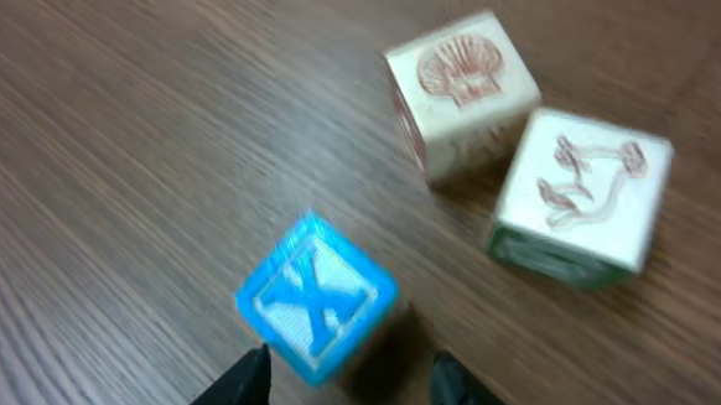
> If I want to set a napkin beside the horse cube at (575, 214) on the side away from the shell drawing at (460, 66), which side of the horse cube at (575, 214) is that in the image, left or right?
Right.
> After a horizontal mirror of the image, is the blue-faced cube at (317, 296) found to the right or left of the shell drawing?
Right.
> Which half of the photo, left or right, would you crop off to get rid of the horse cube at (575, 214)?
Right.
